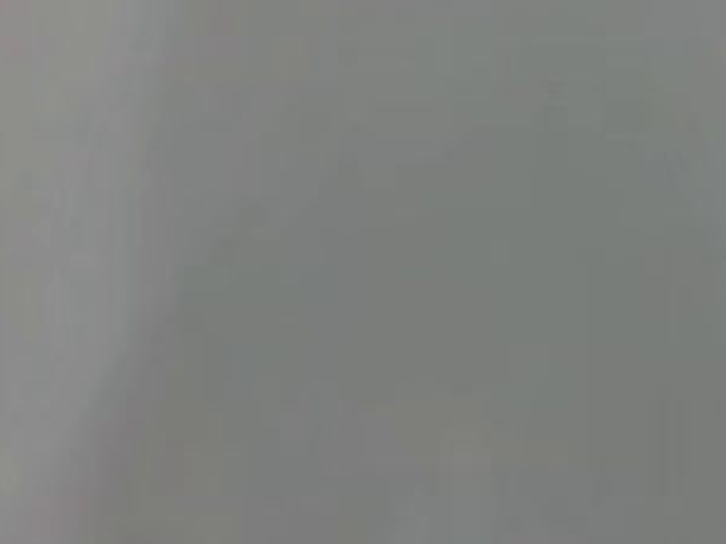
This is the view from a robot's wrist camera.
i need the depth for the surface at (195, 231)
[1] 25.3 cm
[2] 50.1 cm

2

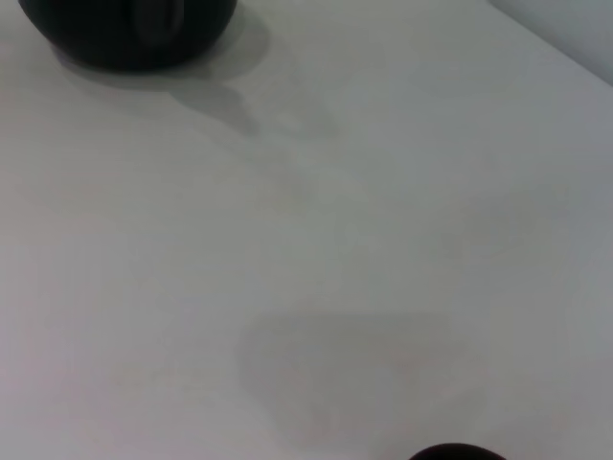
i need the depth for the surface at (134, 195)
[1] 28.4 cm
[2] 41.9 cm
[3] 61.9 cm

1

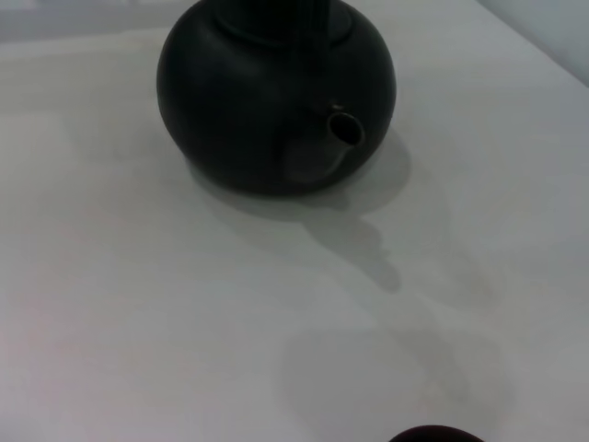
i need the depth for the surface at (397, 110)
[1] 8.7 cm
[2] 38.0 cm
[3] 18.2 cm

2

